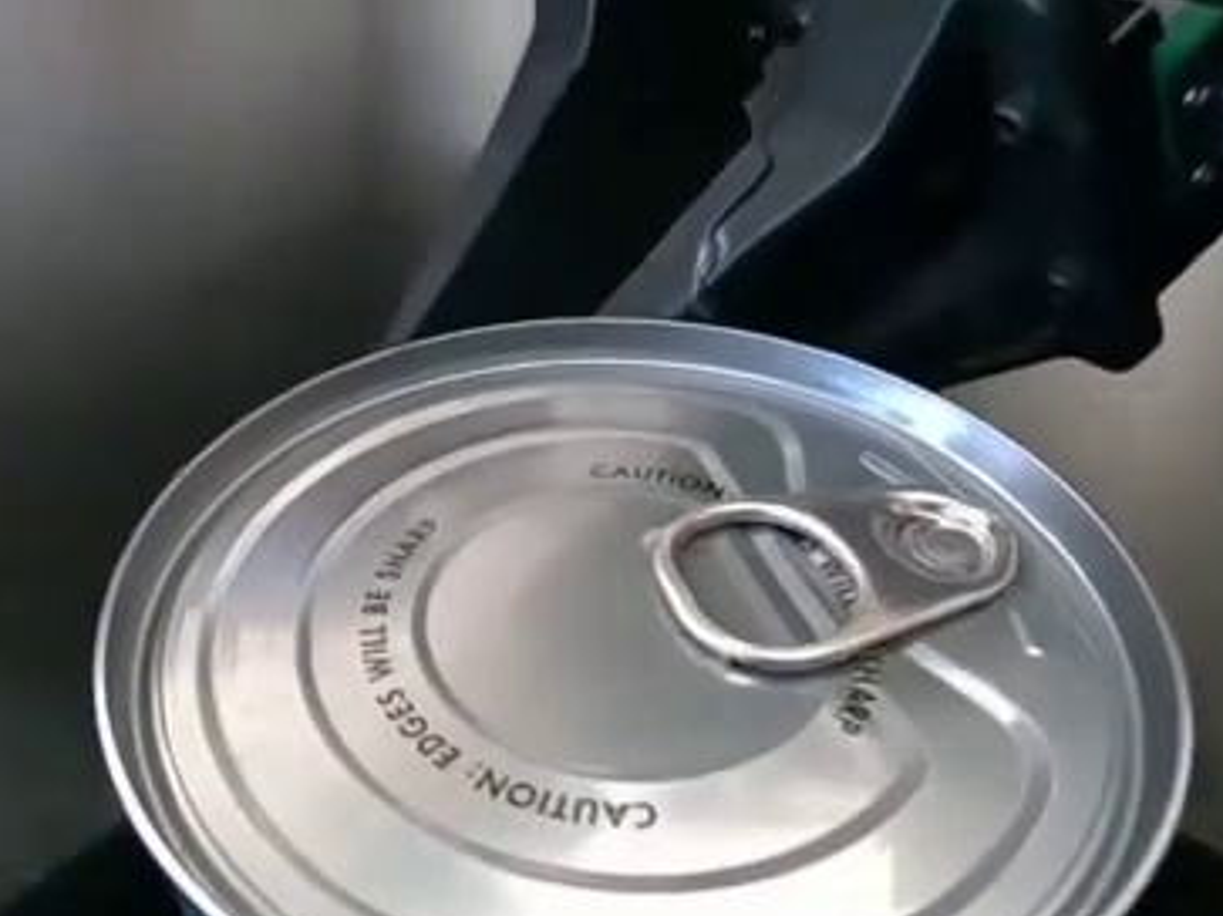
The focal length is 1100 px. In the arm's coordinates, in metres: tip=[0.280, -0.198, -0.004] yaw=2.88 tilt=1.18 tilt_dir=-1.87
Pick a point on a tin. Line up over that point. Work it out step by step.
Tin: pixel (638, 904)
Where the gripper would land: (619, 800)
Gap right in the picture ≈ -0.005 m
Gap up in the picture ≈ -0.029 m
Picture right, in the arm's axes = (cos(yaw), sin(yaw)) = (cos(2.88), sin(2.88)) = (-0.966, 0.259)
Picture up, in the arm's axes = (-sin(yaw), cos(yaw)) = (-0.259, -0.966)
Move = gap right × picture right + gap up × picture up = -0.005 × (-0.966, 0.259) + (-0.029) × (-0.259, -0.966) = (0.012, 0.027) m
Target = tip + move = (0.280, -0.198) + (0.012, 0.027) = (0.292, -0.171) m
Distance to move = √(0.012² + 0.027²) = 0.030 m
Lined up before moving (within 0.02 m)? 0.030 ≥ 0.02, so no
